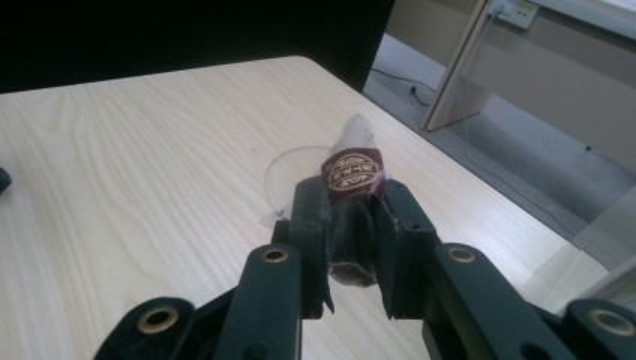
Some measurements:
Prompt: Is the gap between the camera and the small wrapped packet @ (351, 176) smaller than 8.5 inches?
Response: Yes.

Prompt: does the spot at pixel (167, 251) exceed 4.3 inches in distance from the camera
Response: Yes.

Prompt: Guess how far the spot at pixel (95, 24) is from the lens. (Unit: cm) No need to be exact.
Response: 64 centimetres.

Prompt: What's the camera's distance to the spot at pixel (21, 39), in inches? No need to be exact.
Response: 23 inches.

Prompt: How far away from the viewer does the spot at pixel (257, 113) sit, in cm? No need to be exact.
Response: 39 centimetres.

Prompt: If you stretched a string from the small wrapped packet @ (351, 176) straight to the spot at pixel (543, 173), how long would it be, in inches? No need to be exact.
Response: 72 inches.

